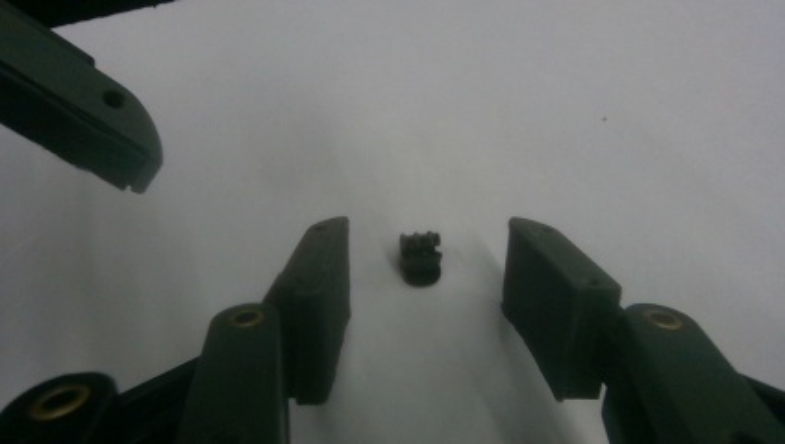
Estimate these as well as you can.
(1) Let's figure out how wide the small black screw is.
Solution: 12 mm.
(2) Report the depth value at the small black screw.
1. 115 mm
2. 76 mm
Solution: 1
